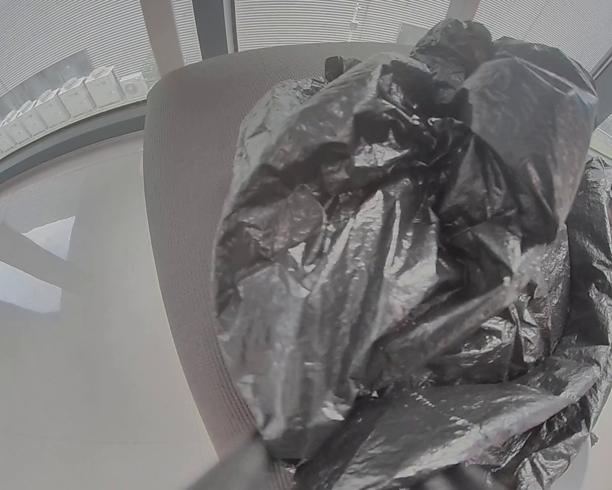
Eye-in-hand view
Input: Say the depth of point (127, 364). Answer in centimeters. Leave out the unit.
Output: 45.8
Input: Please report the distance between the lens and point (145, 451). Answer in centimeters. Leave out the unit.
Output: 37.6
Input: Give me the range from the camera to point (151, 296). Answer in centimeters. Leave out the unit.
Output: 53.1
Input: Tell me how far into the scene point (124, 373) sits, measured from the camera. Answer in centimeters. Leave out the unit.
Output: 44.7
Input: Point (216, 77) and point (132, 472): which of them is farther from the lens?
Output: point (132, 472)
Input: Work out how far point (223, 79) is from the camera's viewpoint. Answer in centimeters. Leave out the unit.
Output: 18.4
